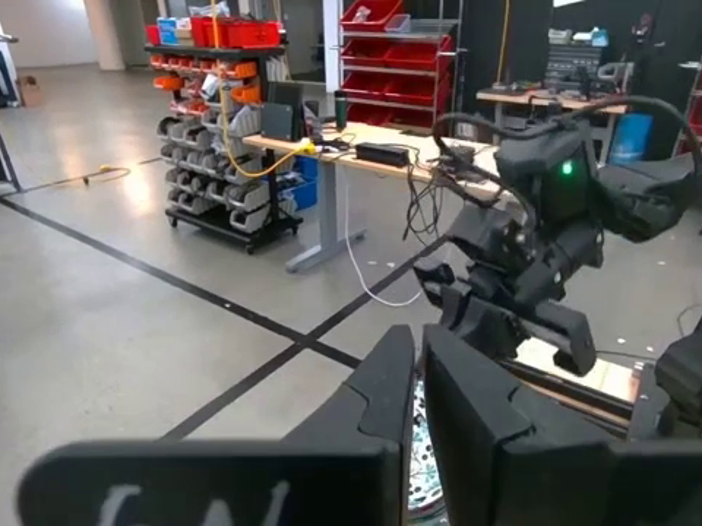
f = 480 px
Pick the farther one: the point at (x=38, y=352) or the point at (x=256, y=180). the point at (x=256, y=180)
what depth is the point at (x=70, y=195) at 423 cm
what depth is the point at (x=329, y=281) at 283 cm
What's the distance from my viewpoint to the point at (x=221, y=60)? 261 cm
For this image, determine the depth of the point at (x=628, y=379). 78 cm
